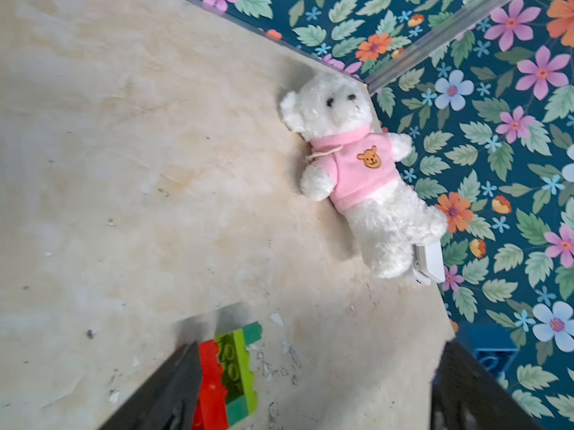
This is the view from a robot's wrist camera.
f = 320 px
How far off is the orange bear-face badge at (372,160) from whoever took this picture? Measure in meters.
Roughly 0.48 m
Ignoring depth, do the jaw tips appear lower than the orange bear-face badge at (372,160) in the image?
Yes
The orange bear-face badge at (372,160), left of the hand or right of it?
Right
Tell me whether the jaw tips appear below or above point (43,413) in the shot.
Above
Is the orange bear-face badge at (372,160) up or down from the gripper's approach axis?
Down
